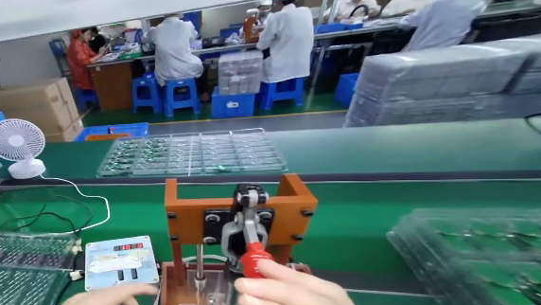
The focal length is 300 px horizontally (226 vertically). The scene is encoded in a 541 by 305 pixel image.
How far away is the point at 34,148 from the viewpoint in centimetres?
69.3

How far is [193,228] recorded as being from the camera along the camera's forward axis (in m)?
0.268

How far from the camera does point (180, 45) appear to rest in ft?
10.570

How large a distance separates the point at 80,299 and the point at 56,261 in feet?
0.863

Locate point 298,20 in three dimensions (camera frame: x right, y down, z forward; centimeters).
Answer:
(15.6, -146.2, 323.4)

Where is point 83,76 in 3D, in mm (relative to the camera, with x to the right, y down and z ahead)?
(-2290, -1428, 3631)

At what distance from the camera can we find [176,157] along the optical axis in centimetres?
88.2

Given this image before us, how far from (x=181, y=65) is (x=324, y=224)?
3116 mm

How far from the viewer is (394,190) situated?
811mm

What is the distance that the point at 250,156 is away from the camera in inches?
36.02

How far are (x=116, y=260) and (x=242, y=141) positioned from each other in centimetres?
69.9

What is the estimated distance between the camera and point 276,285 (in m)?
0.158

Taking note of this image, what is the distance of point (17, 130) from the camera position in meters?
0.625

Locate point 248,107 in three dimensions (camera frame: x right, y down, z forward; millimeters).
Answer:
(-241, -647, 3616)

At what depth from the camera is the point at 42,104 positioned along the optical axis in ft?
5.344
